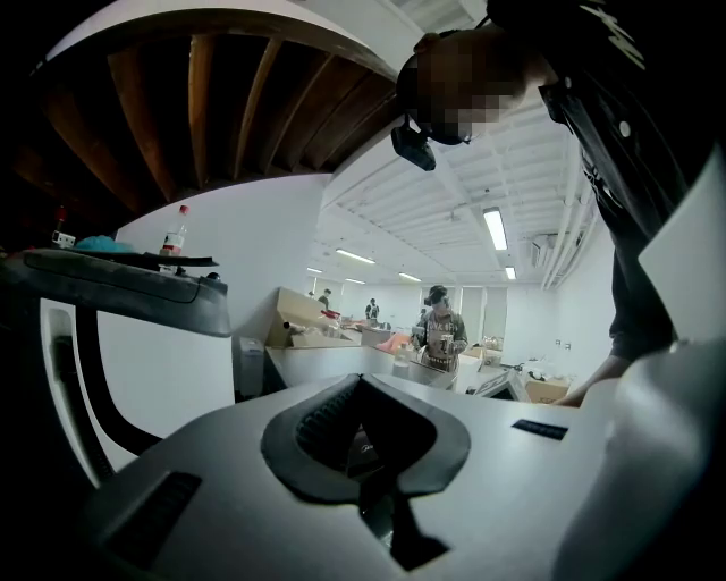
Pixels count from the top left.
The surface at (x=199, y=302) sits 0.25 m from the camera.
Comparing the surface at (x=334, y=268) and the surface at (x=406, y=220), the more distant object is the surface at (x=334, y=268).
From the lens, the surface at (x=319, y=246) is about 4.30 m away.
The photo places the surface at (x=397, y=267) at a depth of 4.82 m.
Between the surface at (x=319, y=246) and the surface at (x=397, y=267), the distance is 2.25 m.
